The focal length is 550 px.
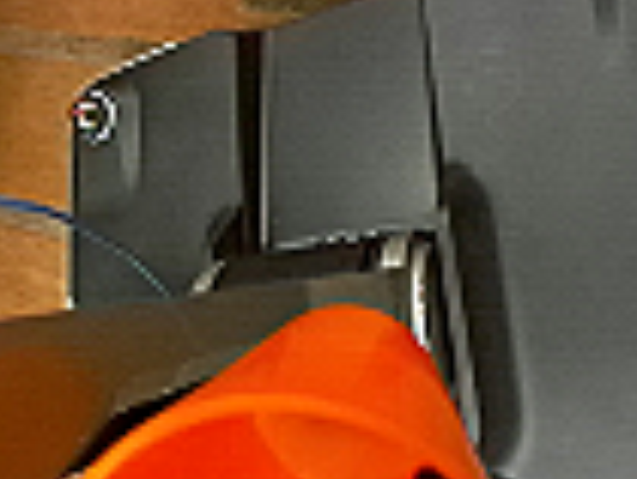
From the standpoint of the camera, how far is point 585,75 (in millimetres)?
380

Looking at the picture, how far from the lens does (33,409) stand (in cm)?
16.0

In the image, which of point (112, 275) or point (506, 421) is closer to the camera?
point (506, 421)

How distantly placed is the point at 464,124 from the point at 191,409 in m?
0.36

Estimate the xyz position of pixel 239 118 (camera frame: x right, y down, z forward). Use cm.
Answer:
(-7.3, -11.5, 53.5)

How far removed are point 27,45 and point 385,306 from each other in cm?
104.1

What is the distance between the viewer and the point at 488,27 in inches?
16.53

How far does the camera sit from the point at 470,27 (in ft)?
1.40

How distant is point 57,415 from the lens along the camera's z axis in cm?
16.6

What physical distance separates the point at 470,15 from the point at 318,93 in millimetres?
163

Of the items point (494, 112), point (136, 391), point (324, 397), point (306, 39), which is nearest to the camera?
point (324, 397)

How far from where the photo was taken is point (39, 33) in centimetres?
108.5

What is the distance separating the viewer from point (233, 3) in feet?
2.85

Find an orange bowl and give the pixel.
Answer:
[282, 433]

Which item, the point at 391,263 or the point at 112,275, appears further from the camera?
the point at 112,275

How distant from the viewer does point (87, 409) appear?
176 millimetres

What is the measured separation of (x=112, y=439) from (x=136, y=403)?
0.01m

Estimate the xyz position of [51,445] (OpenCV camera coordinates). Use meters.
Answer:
(-0.072, 0.056, 0.158)
